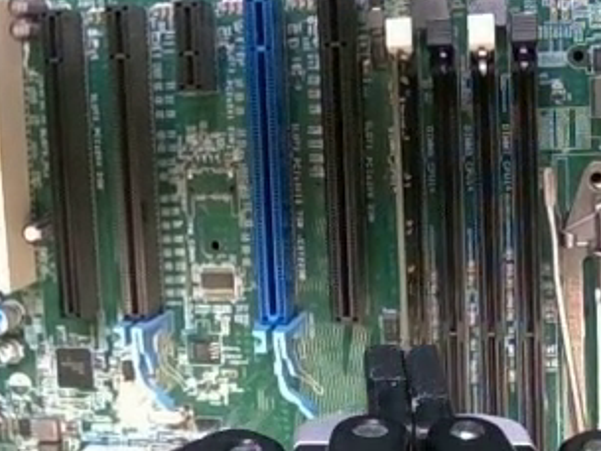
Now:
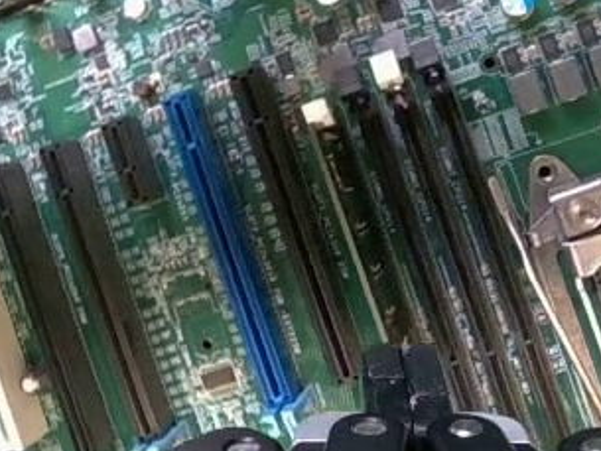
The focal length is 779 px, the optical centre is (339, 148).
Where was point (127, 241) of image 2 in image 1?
[166, 122]
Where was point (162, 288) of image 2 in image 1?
[187, 178]
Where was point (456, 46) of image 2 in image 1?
[550, 29]
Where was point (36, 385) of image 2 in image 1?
[38, 235]
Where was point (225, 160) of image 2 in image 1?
[287, 72]
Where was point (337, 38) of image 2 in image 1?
out of view
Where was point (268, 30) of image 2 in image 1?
out of view
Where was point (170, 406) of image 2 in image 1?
[162, 294]
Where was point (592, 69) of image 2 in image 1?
out of view
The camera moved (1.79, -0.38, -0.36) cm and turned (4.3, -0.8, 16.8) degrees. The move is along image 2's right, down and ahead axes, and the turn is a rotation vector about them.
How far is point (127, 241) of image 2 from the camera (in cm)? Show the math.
In image 1: (166, 122)
Lens distortion: small
Corrected for the turn = (166, 122) rotated by (-4.3, 0.8, -16.8) degrees = (185, 229)
Shift in x = 185 - 127 = 58 px
Pixels from centre = 185 - 339 = -154 px
Depth = (focal length · move right - pixels from centre · move ahead) / shift = (779 · 1.79 - (-154) · (-0.36)) / 58 = (1394.41 - 55.44) / 58 = 1338.97 / 58 = 23.1 cm
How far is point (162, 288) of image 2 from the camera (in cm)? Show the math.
In image 1: (187, 178)
Lens distortion: small
Corrected for the turn = (187, 178) rotated by (-4.3, 0.8, -16.8) degrees = (221, 277)
Shift in x = 221 - 162 = 59 px
Pixels from centre = 221 - 339 = -118 px
Depth = (focal length · move right - pixels from centre · move ahead) / shift = (779 · 1.79 - (-118) · (-0.36)) / 59 = (1394.41 - 42.48) / 59 = 1351.93 / 59 = 22.9 cm
